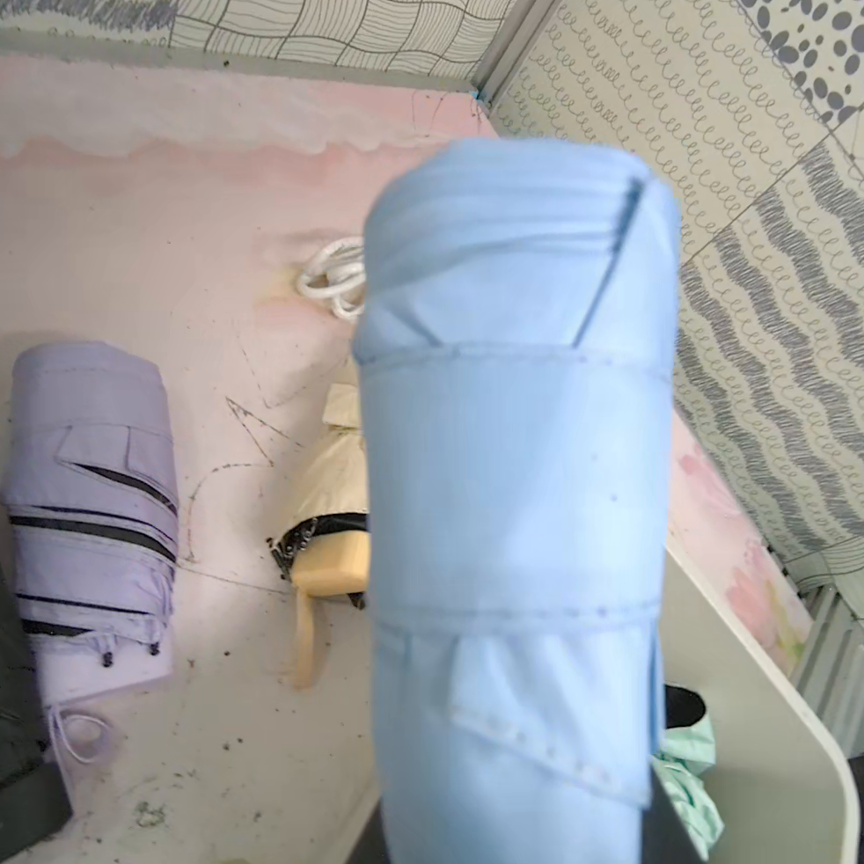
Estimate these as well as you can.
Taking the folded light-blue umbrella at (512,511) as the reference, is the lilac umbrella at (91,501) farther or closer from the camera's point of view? farther
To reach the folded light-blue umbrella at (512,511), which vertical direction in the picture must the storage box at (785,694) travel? up
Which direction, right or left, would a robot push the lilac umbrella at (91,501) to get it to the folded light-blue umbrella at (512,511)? right
